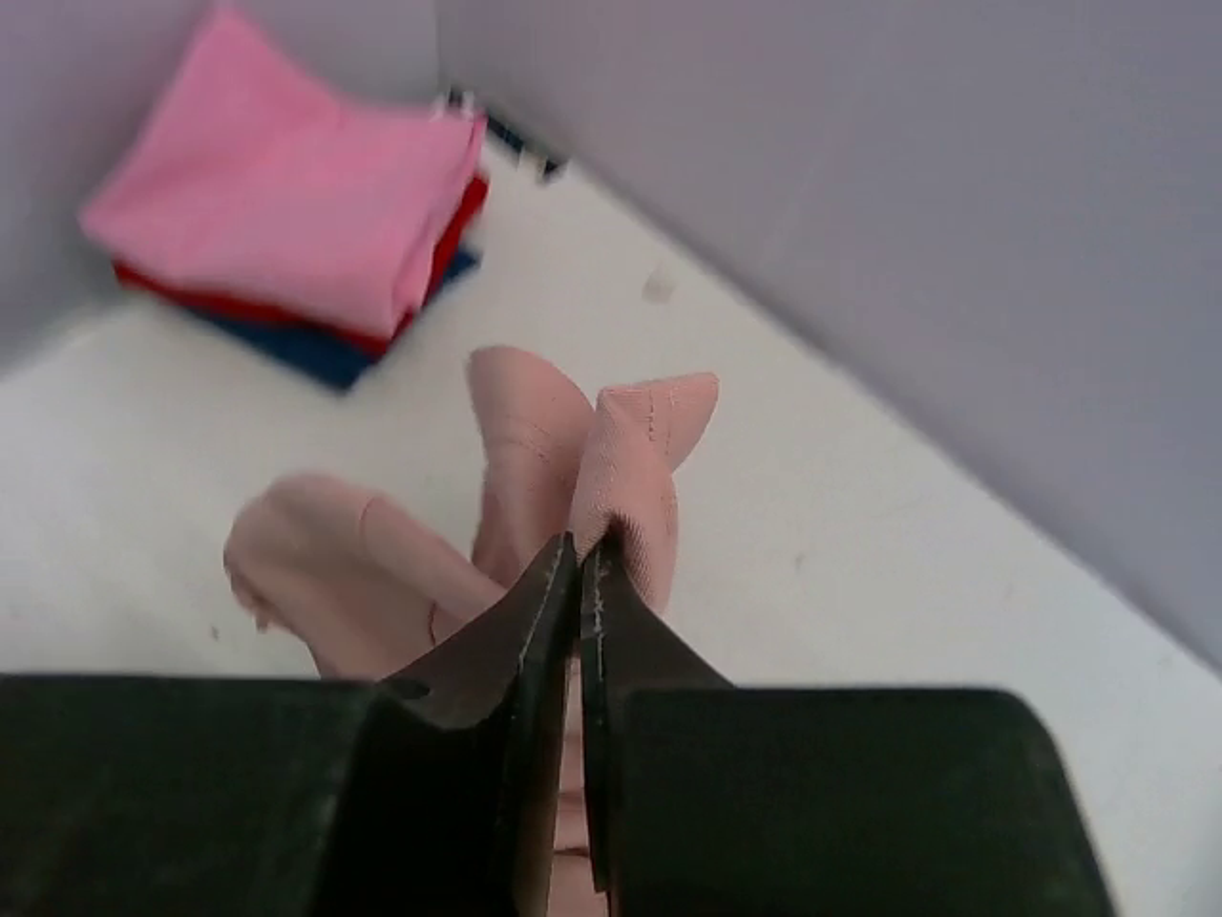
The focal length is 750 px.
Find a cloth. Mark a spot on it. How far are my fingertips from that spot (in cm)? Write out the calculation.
Where the fingertips would meet: pixel (579, 553), depth ≈ 14.9 cm
Cloth: pixel (264, 186), depth ≈ 51.7 cm
Ahead = object depth - fingertip depth = 51.7 - 14.9 = 36.8 cm
Right of the fingertips ≈ -23.6 cm
Down from the fingertips ≈ -21.5 cm
Straight-line distance = sqrt(ahead^2 + right^2 + down^2) = sqrt(36.8^2 + (-23.6)^2 + (-21.5)^2) = 48.7 cm
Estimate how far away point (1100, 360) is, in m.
0.504
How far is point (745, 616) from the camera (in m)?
0.530
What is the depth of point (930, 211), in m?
0.516
